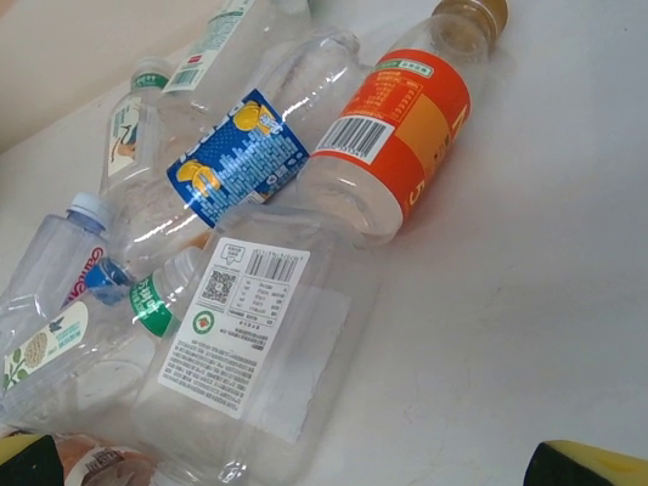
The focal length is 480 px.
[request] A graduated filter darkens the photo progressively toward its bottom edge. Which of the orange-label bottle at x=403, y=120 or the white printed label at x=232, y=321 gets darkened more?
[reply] the white printed label
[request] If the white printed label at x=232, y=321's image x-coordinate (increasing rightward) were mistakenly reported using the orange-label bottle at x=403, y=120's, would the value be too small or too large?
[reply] too large
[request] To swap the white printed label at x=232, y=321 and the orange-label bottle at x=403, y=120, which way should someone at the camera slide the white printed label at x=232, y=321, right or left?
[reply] right
